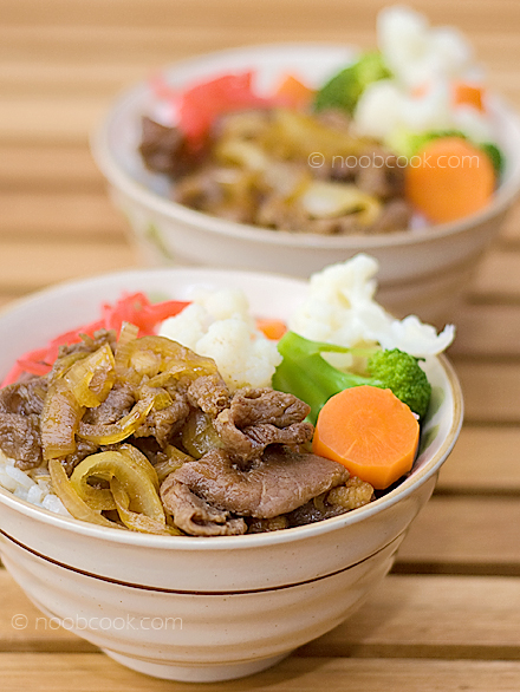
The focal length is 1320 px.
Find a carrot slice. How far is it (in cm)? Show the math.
Pixel: (368, 433)
Endpoints: (322, 409), (413, 459)
Size in pixels = √((413 - 322)² + (459 - 409)²) = 104 px
Actual size ≈ 3.3 cm
Depth = focal length · actual size / size in pixels = 1320 · 3.3 / 104 = 41.9 cm
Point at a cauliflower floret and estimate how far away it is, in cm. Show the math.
Pixel: (361, 313)
Endpoints: (309, 293), (447, 346)
Size in pixels = √((447 - 309)² + (346 - 293)²) = 148 px
Actual size ≈ 5.3 cm
Depth = focal length · actual size / size in pixels = 1320 · 5.3 / 148 = 47.3 cm
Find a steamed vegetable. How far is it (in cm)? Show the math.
Pixel: (333, 380)
Endpoints: (278, 366), (430, 385)
Size in pixels = √((430 - 278)² + (385 - 366)²) = 153 px
Actual size ≈ 5.2 cm
Depth = focal length · actual size / size in pixels = 1320 · 5.2 / 153 = 44.9 cm
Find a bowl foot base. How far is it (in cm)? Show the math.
Pixel: (195, 670)
Endpoints: (105, 651), (280, 660)
Size in pixels = √((280 - 105)² + (660 - 651)²) = 175 px
Actual size ≈ 5.6 cm
Depth = focal length · actual size / size in pixels = 1320 · 5.6 / 175 = 42.2 cm
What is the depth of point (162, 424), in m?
0.40
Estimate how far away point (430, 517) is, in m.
0.51
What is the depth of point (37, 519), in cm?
37.8
